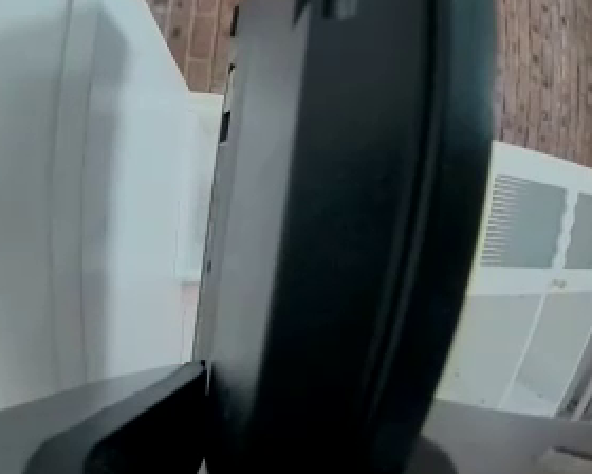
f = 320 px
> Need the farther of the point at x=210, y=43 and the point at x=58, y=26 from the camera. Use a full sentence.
Between the point at x=210, y=43 and the point at x=58, y=26, the more distant from the lens is the point at x=210, y=43.
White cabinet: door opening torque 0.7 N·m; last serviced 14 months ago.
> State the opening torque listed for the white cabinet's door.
0.7 N·m
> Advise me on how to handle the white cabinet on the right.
Open its doors slowly and gently, without pressing on the panels.
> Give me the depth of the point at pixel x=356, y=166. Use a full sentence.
Along the camera's viewing axis, the point at pixel x=356, y=166 is 51 millimeters out.
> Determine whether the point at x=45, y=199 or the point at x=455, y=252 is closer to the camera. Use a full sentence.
When the point at x=45, y=199 and the point at x=455, y=252 are compared by distance to the camera, the closer is the point at x=455, y=252.
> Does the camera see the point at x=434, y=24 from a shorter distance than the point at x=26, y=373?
Yes.
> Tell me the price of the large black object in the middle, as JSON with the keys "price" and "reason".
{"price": null, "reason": "The photo doesn't show what it cost."}
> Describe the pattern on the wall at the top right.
It has a pattern of reddish-brown bricks with paler lines between them.
